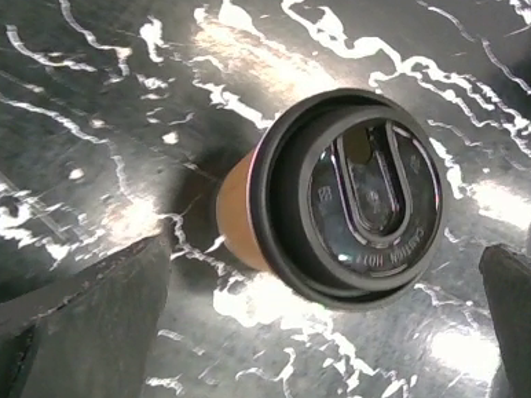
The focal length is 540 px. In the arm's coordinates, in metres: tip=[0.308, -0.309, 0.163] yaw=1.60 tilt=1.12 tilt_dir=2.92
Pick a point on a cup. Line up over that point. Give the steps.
Cup: pixel (341, 199)
Where the gripper would land: (264, 262)
Offset right in the image ≈ 0.025 m
Offset up in the image ≈ 0.023 m
Image right, in the arm's axes = (cos(yaw), sin(yaw)) = (cos(1.60), sin(1.60)) = (-0.029, 1.000)
Image up, in the arm's axes = (-sin(yaw), cos(yaw)) = (-1.000, -0.029)
Move = offset right × image right + offset up × image up = 0.025 × (-0.029, 1.000) + 0.023 × (-1.000, -0.029) = (-0.024, 0.024) m
Target = tip + move = (0.308, -0.309) + (-0.024, 0.024) = (0.284, -0.285) m
Length of the move = √((-0.024)² + 0.024²) = 0.034 m
Lined up already (within 0.02 m)? 0.034 ≥ 0.02, so no
